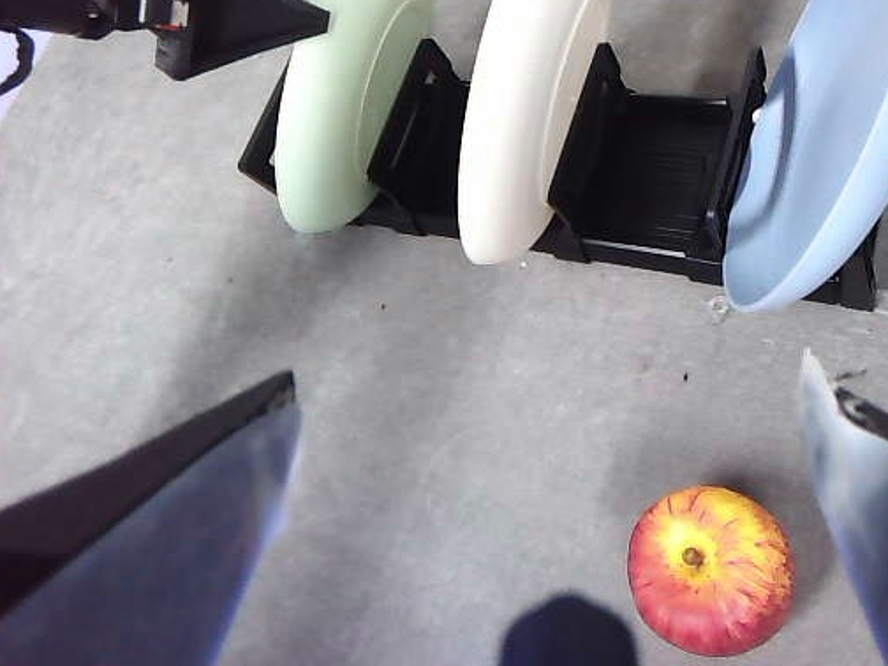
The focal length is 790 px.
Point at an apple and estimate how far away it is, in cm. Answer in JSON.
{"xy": [709, 550], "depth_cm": 34.6}
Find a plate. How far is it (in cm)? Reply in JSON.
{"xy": [853, 92], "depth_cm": 38.9}
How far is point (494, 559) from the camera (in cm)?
43.9
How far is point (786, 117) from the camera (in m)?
0.46
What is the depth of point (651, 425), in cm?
43.8
